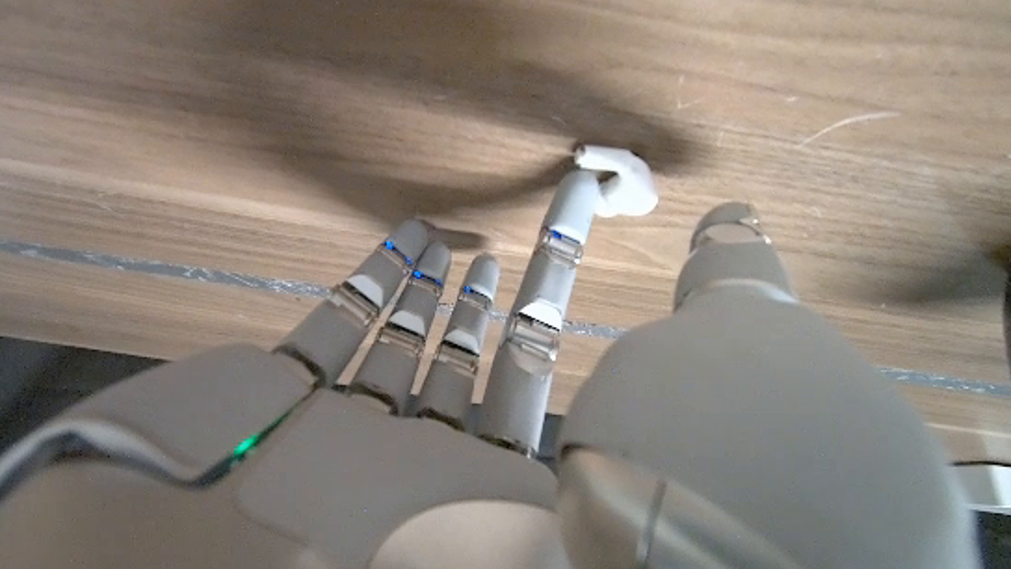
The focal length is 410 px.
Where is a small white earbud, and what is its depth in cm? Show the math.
Pixel: (614, 186)
Opposite edges: (616, 149), (616, 216)
Size in the image = 216 − 149 = 67 px
Physical size ≈ 2.4 cm
Depth = focal length × physical size ÷ size in the image = 410 × 2.4 ÷ 67 = 14.7 cm
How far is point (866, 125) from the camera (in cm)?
12.3
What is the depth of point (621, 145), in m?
0.140
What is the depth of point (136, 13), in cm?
11.8
